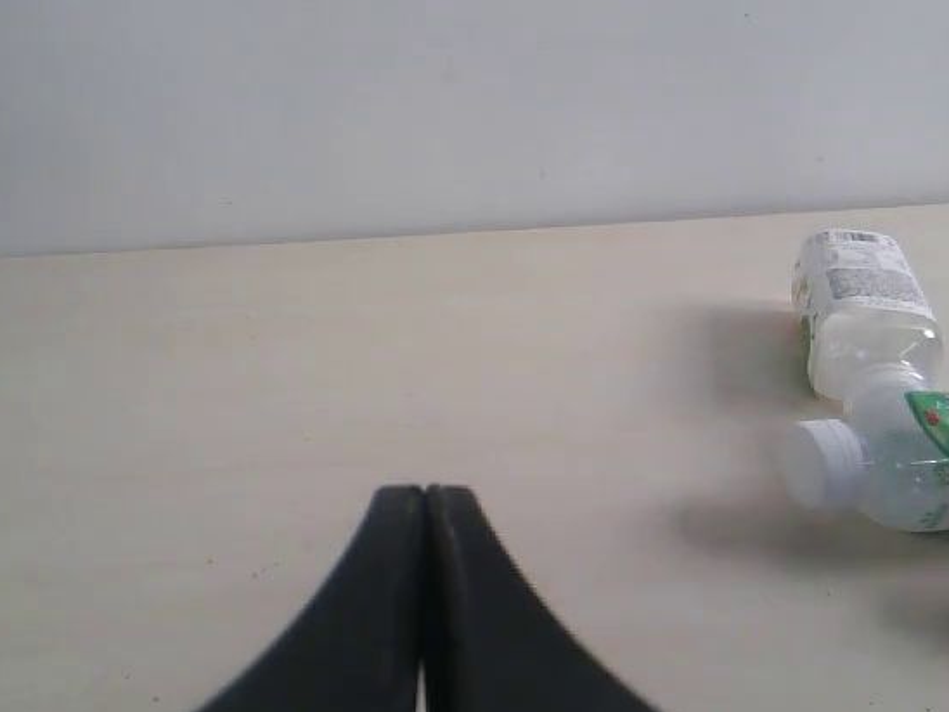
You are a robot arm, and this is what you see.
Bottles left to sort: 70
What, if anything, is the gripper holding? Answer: Nothing visible
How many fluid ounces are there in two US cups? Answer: 16 fluid ounces
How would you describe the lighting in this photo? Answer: The lighting is soft and somewhat dim, with blurry shadows on the surface.
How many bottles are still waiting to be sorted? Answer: 70 bottles
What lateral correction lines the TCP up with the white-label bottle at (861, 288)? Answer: Right by 24.6 centimeters
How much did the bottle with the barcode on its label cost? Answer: Can't tell from the photo
